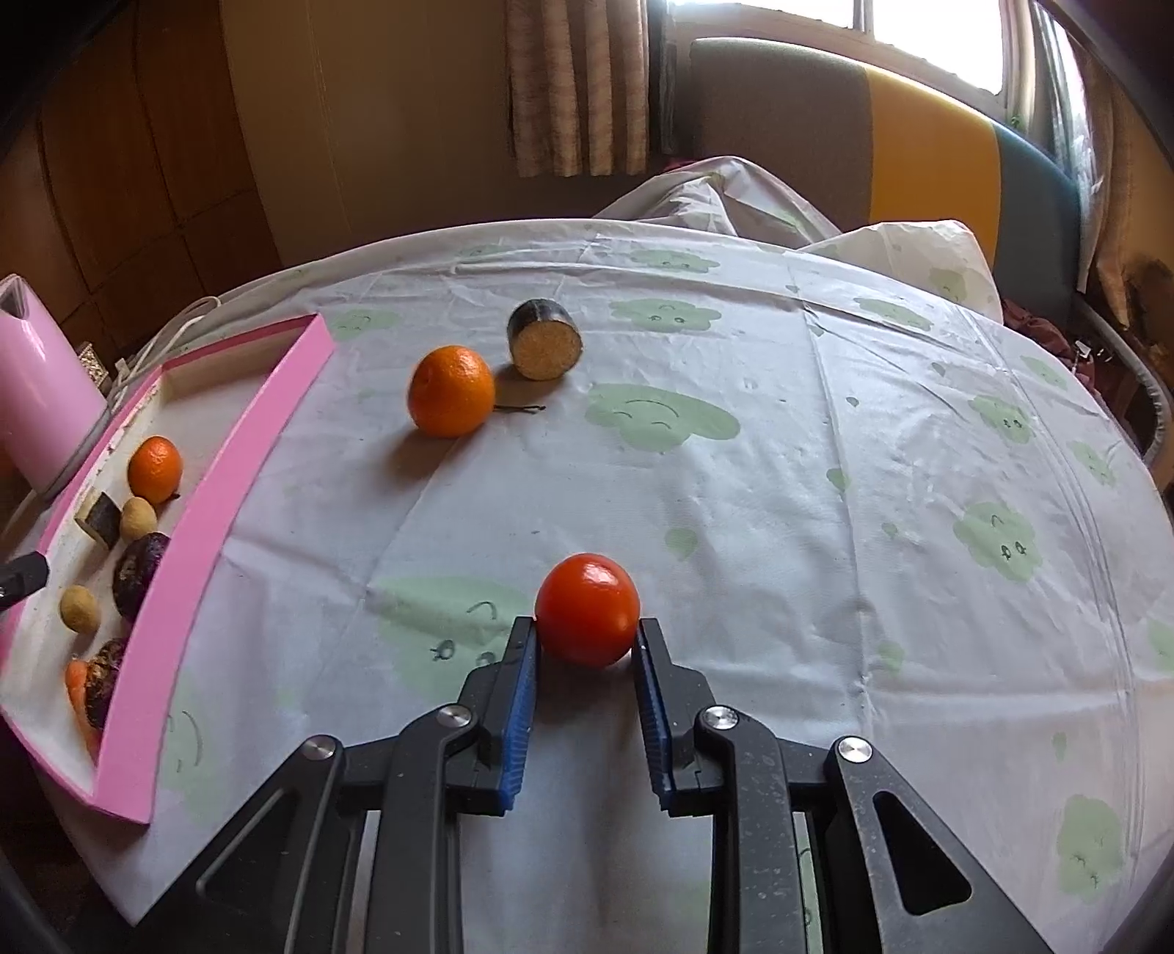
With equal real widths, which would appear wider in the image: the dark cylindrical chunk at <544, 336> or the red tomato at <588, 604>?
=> the red tomato
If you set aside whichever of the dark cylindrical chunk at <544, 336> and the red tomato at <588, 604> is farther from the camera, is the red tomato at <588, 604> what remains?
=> yes
